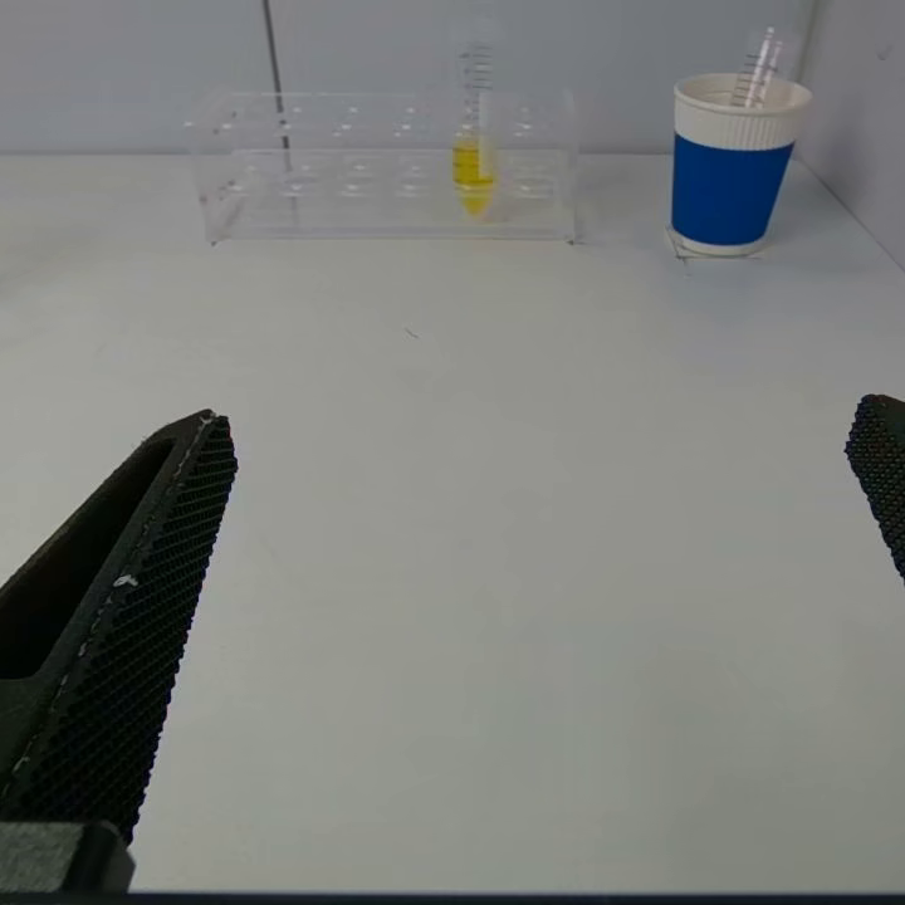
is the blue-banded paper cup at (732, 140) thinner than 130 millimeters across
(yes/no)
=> yes
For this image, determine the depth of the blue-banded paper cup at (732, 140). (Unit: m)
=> about 0.453 meters
